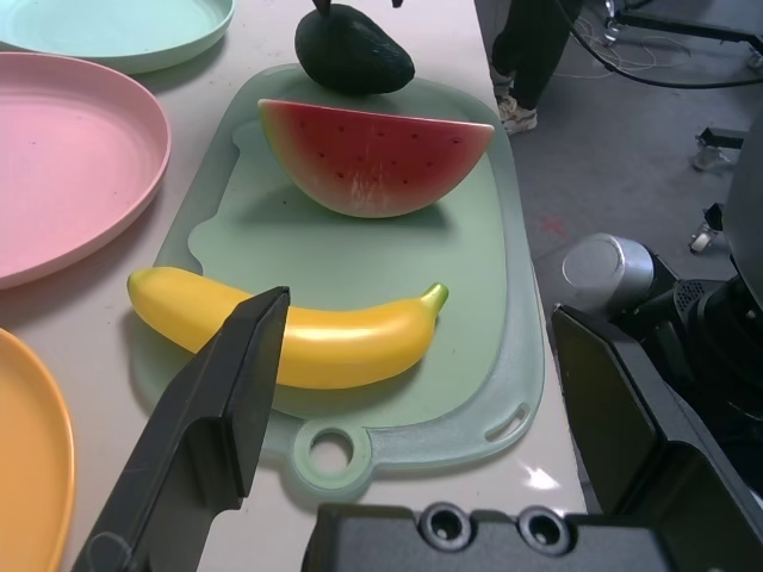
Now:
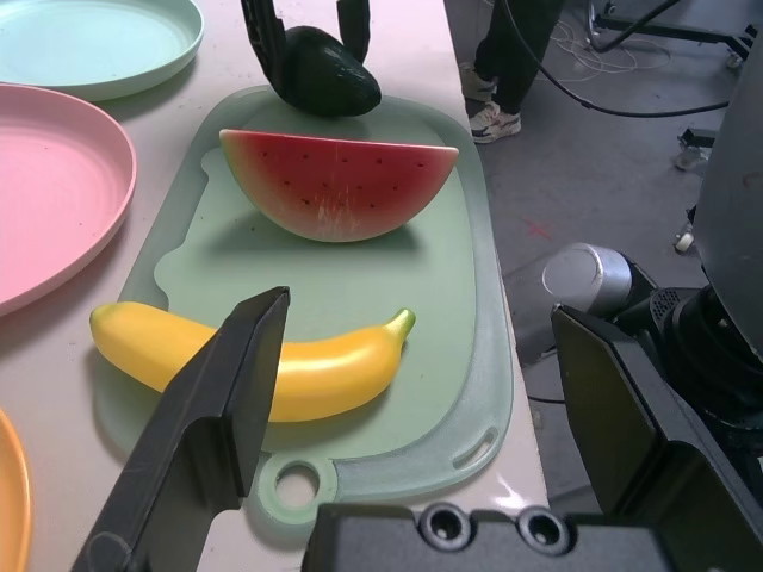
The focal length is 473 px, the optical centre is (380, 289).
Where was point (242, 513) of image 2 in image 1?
[276, 479]
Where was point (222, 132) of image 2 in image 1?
[260, 102]
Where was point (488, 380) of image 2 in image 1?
[519, 357]
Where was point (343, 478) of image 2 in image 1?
[377, 447]
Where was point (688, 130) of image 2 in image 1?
[707, 129]
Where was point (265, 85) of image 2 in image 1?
[293, 63]
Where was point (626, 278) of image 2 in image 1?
[648, 269]
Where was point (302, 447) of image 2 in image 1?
[336, 414]
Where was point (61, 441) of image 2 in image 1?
[99, 400]
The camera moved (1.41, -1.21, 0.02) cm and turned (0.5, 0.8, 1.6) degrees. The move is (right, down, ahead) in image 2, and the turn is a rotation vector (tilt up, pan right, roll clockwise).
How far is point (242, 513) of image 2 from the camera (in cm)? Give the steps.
In image 1: (276, 479)
Lens distortion: small
Corrected for the turn = (276, 479) rotated by (-0.5, -0.8, -1.6) degrees = (274, 487)
Shift in x = 274 - 242 = 32 px
Pixels from centre = 274 - 380 = -106 px
Depth = (focal length * move right - pixels from centre * move ahead) / shift = (473 * 1.41 - (-106) * 0.02) / 32 = (666.93 - (-2.12)) / 32 = 669.05 / 32 = 20.9 cm
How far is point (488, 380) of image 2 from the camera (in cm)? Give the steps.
In image 1: (519, 357)
Lens distortion: small
Corrected for the turn = (519, 357) rotated by (-0.5, -0.8, -1.6) degrees = (514, 357)
Shift in x = 514 - 488 = 26 px
Pixels from centre = 514 - 380 = 134 px
Depth = (focal length * move right - pixels from centre * move ahead) / shift = (473 * 1.41 - 134 * 0.02) / 26 = (666.93 - 2.68) / 26 = 664.25 / 26 = 25.5 cm
